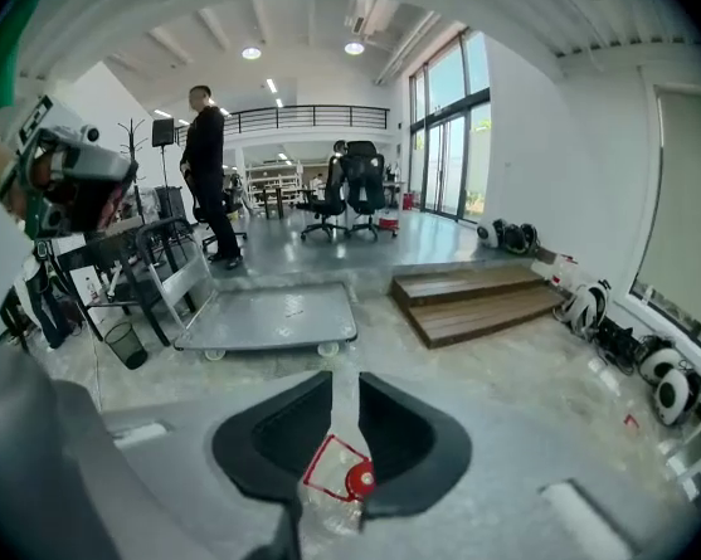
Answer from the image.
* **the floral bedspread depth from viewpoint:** Can't see any floral bedspread.
